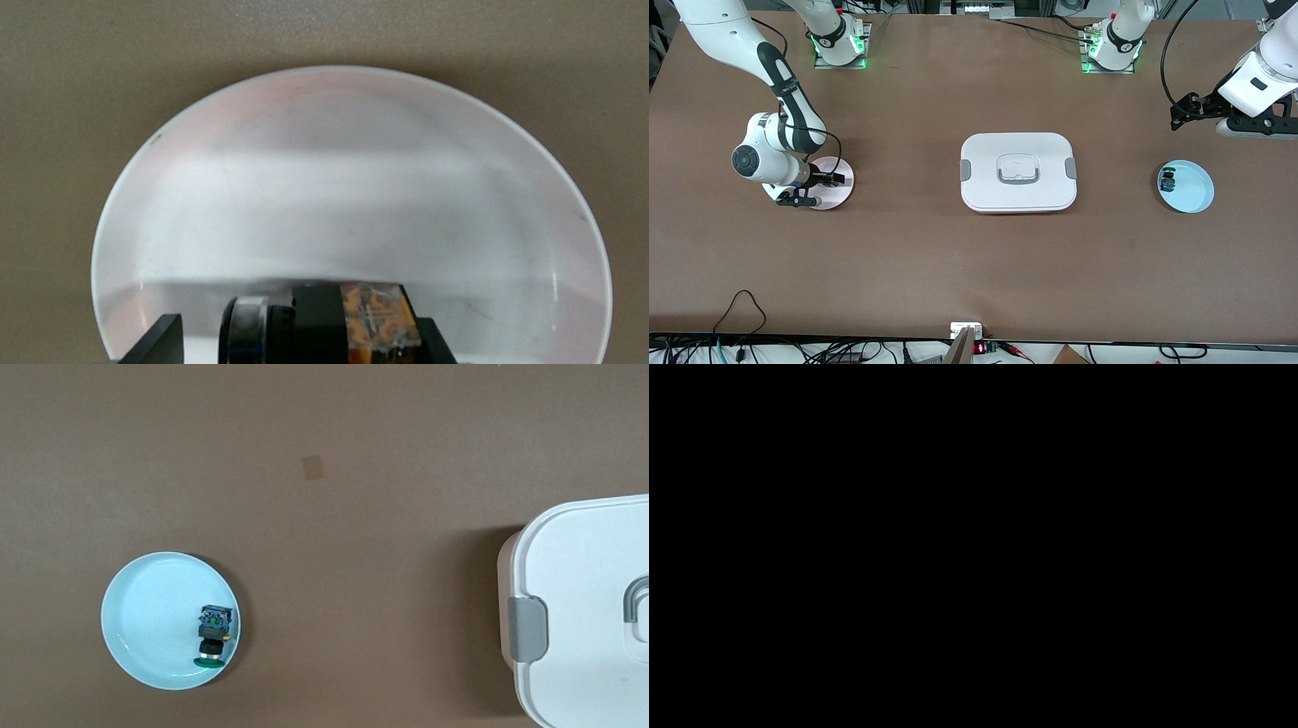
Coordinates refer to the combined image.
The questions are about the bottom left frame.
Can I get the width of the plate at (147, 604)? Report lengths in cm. 18.7 cm
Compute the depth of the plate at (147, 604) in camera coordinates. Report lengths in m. 0.589 m
